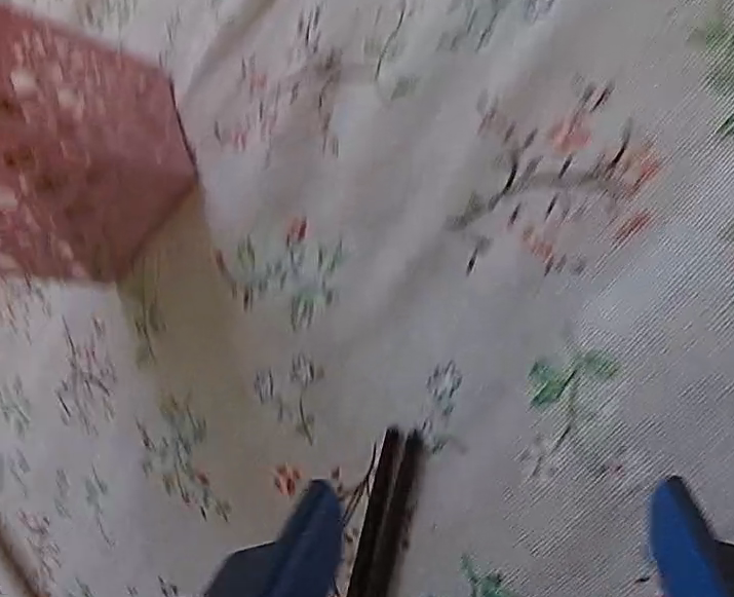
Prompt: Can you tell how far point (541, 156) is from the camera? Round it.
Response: ~14 cm

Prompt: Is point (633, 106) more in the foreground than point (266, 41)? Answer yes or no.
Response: Yes

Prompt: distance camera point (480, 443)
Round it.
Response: ~14 cm

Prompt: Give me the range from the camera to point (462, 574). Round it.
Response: ~14 cm

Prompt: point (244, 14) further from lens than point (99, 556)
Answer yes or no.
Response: No

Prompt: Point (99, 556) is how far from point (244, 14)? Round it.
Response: ~22 cm

